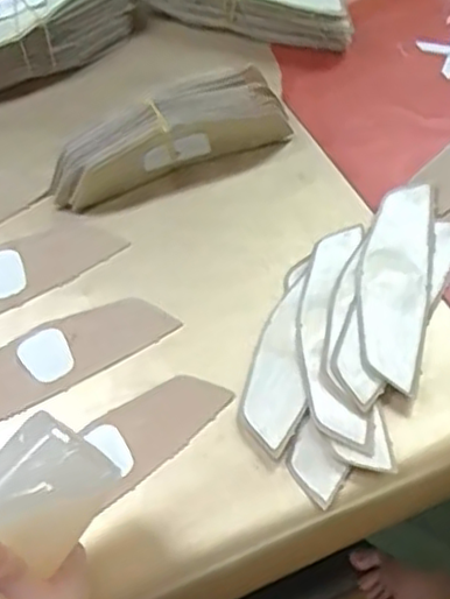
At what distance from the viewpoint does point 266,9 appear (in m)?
0.645

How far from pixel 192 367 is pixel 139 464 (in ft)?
0.255

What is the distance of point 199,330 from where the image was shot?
1.783ft

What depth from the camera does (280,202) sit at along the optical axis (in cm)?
59.0

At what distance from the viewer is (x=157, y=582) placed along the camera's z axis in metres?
0.465

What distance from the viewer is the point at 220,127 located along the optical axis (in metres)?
0.590

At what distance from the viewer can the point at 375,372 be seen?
0.510m

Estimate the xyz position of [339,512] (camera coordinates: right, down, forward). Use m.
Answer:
(0.074, 0.137, 0.481)

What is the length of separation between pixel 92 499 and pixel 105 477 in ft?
0.044

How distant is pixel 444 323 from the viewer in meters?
0.541

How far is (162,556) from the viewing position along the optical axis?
0.470 meters

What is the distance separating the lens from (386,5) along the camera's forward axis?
69.9 cm

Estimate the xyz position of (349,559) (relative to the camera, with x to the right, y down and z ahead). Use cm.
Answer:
(17.7, 37.2, 106.2)

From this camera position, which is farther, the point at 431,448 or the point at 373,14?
the point at 373,14

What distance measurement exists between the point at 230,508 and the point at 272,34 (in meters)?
0.393

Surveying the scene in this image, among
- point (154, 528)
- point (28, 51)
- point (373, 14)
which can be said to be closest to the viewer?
point (154, 528)

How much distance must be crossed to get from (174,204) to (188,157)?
0.037 meters

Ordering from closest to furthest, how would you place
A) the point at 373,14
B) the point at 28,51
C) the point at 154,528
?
the point at 154,528 < the point at 28,51 < the point at 373,14

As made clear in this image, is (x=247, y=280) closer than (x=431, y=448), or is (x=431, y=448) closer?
(x=431, y=448)

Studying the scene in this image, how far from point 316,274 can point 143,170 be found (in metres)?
0.153

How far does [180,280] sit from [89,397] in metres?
0.109

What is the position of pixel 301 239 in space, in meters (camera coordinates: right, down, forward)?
(0.056, -0.042, 0.570)
